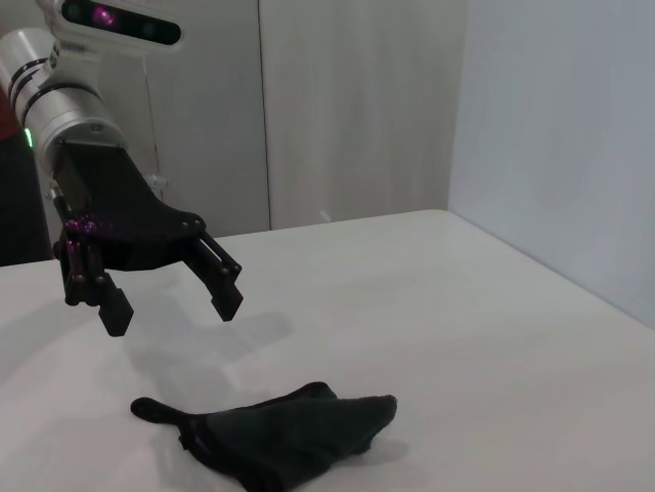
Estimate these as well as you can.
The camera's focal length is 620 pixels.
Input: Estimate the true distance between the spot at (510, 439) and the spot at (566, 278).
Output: 27.4 cm
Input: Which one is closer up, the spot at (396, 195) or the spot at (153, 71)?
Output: the spot at (396, 195)
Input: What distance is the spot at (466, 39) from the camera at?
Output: 73.4 cm
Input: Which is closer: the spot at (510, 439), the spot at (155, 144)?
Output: the spot at (510, 439)
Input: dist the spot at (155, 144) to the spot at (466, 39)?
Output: 114.5 cm
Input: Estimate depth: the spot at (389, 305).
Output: 58.7 cm
